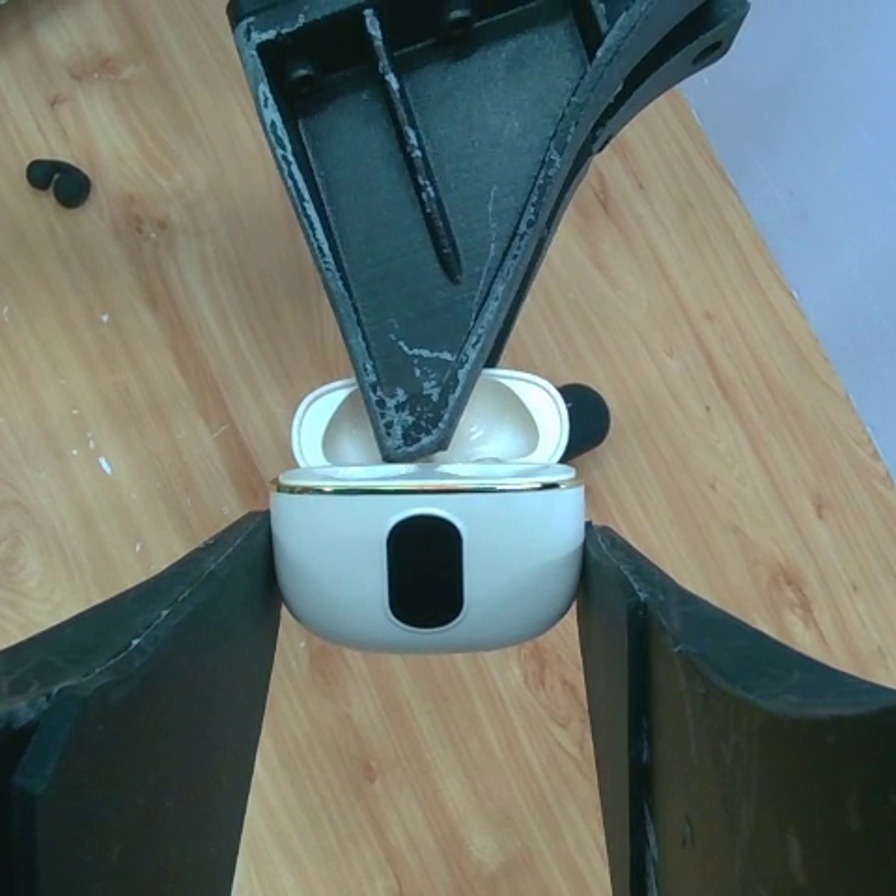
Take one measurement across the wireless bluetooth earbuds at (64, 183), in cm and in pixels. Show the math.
Actual size ≈ 2.9 cm
Opposite edges: (30, 161), (86, 197)
Apparent size = sqrt((86 - 30)^2 + (197 - 161)^2) = 67 px
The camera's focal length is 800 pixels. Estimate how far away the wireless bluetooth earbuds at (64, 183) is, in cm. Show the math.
Depth = focal length * actual size / apparent size = 800 * 2.9 / 67 = 34.6 cm
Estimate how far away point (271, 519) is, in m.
0.135
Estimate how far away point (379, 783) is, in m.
0.352
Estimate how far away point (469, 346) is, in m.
0.149
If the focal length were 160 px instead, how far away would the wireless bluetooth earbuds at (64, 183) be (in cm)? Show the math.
Depth = focal length * actual size / apparent size = 160 * 2.9 / 67 = 6.9 cm
